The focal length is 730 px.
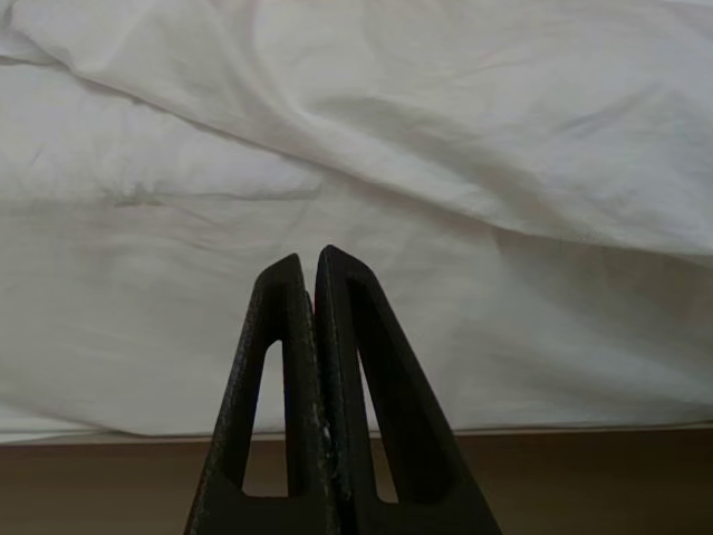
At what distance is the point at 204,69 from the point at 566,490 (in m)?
0.563

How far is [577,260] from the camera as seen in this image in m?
0.538

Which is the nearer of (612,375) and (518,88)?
(518,88)

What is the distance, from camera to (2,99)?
0.500 metres

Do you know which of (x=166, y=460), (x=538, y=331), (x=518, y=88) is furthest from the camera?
(x=166, y=460)

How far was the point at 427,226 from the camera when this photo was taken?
1.703ft

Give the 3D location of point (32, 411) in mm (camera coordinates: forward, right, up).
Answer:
(550, -259, -115)

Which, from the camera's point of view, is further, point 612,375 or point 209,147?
point 612,375

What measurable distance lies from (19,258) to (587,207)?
382 mm

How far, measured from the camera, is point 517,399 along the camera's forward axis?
1.940 ft

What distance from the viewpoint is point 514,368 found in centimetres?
57.5

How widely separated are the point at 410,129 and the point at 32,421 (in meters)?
0.368

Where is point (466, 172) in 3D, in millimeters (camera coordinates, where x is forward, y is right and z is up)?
(490, 69, 60)

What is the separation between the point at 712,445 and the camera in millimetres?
745

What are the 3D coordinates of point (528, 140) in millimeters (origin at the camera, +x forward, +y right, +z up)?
(475, 103, 78)

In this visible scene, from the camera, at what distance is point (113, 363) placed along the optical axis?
1.762 feet

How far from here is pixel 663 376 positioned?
59.3 cm

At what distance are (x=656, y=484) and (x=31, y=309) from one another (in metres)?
0.637

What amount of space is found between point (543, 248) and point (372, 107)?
0.156 meters

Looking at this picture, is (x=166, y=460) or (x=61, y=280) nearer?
(x=61, y=280)

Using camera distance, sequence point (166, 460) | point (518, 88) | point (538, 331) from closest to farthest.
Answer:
point (518, 88)
point (538, 331)
point (166, 460)

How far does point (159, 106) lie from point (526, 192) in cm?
25.3

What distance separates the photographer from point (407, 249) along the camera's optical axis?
20.71 inches
